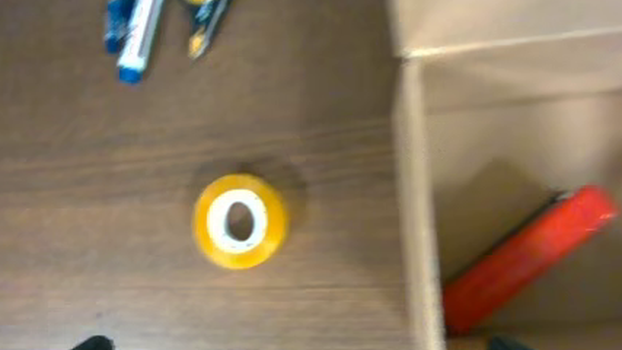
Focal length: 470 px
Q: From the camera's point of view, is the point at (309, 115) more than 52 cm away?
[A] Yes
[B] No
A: [B] No
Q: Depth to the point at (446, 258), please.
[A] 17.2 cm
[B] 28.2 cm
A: [B] 28.2 cm
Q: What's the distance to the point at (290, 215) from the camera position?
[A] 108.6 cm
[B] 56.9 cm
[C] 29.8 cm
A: [C] 29.8 cm
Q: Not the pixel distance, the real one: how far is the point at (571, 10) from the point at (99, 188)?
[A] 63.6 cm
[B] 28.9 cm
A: [B] 28.9 cm
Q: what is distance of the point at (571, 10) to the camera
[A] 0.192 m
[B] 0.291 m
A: [A] 0.192 m
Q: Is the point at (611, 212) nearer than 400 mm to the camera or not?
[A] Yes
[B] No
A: [A] Yes
